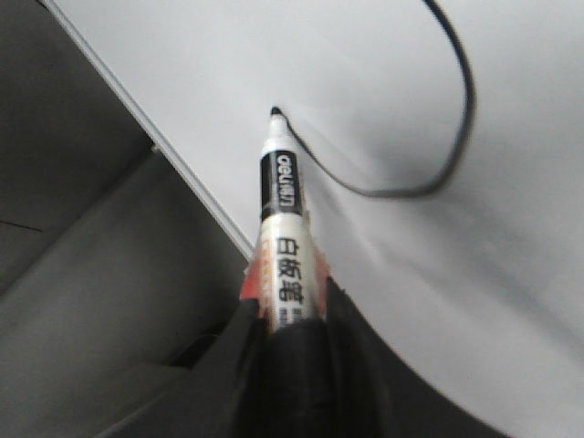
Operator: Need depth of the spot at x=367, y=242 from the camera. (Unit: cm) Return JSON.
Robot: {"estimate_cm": 18.9}
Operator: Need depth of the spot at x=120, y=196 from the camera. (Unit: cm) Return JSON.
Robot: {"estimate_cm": 116.4}
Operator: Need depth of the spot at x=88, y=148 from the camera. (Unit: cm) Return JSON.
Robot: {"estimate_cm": 102.5}
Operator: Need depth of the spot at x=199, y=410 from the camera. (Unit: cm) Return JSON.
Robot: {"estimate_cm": 6.7}
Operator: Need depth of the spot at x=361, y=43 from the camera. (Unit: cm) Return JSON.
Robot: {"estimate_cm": 13.1}
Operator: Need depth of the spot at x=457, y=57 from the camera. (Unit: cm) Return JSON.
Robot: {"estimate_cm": 11.1}
